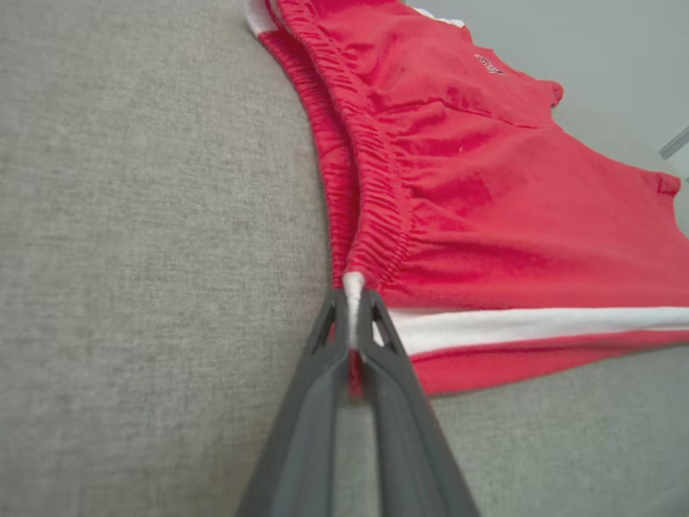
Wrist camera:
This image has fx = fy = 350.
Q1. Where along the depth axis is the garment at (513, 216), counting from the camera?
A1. 16.7cm from the camera.

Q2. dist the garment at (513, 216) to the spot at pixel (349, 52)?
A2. Estimated: 11.7cm.

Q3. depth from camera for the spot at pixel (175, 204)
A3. Somewhere near 11.3cm.

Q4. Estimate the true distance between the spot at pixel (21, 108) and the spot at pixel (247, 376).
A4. approx 10.9cm

